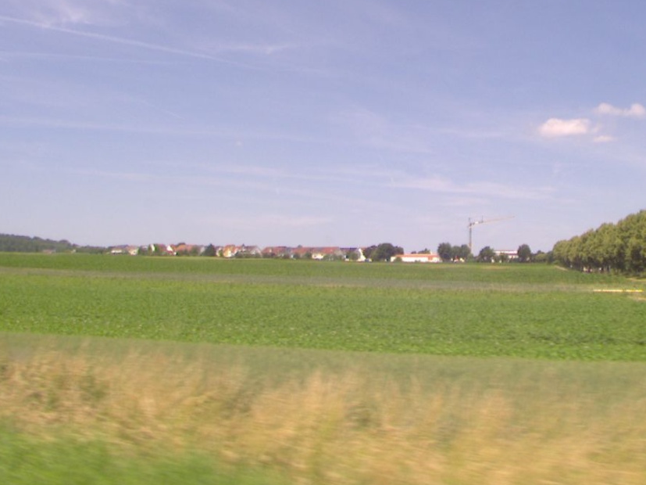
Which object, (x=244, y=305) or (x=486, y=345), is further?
(x=244, y=305)

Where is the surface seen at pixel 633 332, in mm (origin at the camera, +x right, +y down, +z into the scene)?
(12212, 3408, 28986)

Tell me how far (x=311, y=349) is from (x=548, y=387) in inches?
381

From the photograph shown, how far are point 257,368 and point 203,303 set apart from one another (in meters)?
32.4

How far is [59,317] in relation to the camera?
120 ft

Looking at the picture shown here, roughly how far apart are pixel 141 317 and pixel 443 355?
819 inches

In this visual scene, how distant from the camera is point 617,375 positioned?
1501 cm

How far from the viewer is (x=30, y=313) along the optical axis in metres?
39.8

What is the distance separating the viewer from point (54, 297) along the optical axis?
173 ft

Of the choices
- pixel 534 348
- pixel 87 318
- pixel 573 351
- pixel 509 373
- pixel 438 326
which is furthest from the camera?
pixel 87 318

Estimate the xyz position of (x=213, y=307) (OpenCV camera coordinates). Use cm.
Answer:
(-609, 360, 4479)

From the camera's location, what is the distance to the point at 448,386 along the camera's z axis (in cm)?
1400

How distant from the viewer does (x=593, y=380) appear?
14053 mm

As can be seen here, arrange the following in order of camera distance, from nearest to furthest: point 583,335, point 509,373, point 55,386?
point 55,386 → point 509,373 → point 583,335

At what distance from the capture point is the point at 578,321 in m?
34.4

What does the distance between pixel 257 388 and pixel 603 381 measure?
647 centimetres

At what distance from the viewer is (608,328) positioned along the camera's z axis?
30088 millimetres

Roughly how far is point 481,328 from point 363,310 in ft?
39.9

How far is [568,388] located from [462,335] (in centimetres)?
1616

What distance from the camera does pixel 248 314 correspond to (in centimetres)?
3923

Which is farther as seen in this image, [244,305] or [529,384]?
[244,305]

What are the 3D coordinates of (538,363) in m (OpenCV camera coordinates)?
(5.29, 2.84, 18.28)

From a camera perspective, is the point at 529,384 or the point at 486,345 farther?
the point at 486,345
